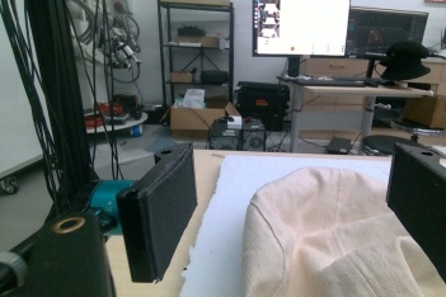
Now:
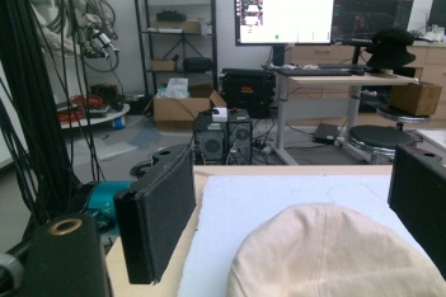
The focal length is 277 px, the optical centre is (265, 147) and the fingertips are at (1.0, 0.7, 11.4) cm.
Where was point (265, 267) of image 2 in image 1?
[282, 208]
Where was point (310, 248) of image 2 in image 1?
[324, 201]
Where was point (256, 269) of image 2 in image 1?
[273, 206]
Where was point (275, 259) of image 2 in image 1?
[291, 203]
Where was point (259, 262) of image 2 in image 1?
[276, 201]
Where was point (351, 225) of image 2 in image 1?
[364, 183]
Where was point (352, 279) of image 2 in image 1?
[365, 221]
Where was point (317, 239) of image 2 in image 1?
[331, 194]
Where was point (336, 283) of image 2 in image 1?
[349, 225]
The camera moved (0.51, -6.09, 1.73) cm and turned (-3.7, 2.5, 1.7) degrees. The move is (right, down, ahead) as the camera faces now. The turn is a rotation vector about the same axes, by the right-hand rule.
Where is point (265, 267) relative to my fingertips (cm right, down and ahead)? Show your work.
Match in image 1: (282, 208)
Lens distortion: small
With the camera's turn undone = (282, 208) rotated by (3.7, -2.5, -1.7) degrees = (271, 189)
Disparity in y = 189 - 267 = -78 px
Pixels from centre = 189 - 147 = 42 px
Depth = (focal length * move down - pixels from centre * move ahead) / disparity = (277 * (-6.09) - 42 * 1.73) / (-78) = (-1686.93 - 72.66) / (-78) = -1759.59 / (-78) = 22.6 cm
Right of the camera = (x - centre x) * depth / focal length = (265 - 265) * 22.6 / 277 = 0.0 cm
Down from the camera = (y - centre y) * depth / focal length = (267 - 147) * 22.6 / 277 = 9.8 cm
Offset = (right, down, depth) - fingertips = (0.0, 9.8, 22.6) - (1.0, 0.7, 11.4) = (-1.0, 9.1, 11.2) cm
Between the fingers? no
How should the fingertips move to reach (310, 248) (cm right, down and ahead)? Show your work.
Match in image 1: (324, 201)
Lens distortion: small
With the camera's turn undone = (324, 201) rotated by (3.7, -2.5, -1.7) degrees = (312, 181)
Disparity in y = 181 - 248 = -67 px
Pixels from centre = 181 - 147 = 34 px
Depth = (focal length * move down - pixels from centre * move ahead) / disparity = (277 * (-6.09) - 34 * 1.73) / (-67) = (-1686.93 - 58.82) / (-67) = -1745.75 / (-67) = 26.1 cm
Right of the camera = (x - centre x) * depth / focal length = (310 - 265) * 26.1 / 277 = 4.2 cm
Down from the camera = (y - centre y) * depth / focal length = (248 - 147) * 26.1 / 277 = 9.5 cm
Offset = (right, down, depth) - fingertips = (4.2, 9.5, 26.1) - (1.0, 0.7, 11.4) = (3.2, 8.8, 14.7) cm
Between the fingers? no
